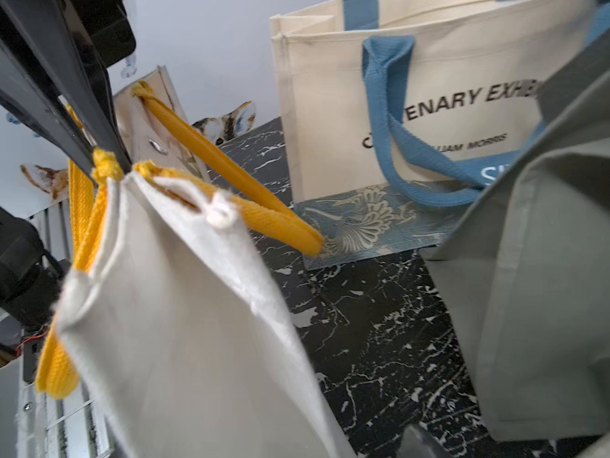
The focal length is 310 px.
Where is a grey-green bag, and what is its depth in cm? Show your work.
Location: (581, 270)
Edges: (577, 57), (577, 435)
Apparent size = 435 - 57 = 378 px
True size ~ 24.4 cm
Distance from the camera = focal length * true size / apparent size = 310 * 24.4 / 378 = 20.0 cm
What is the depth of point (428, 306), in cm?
32.9
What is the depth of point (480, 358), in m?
0.246
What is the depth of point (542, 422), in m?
0.239
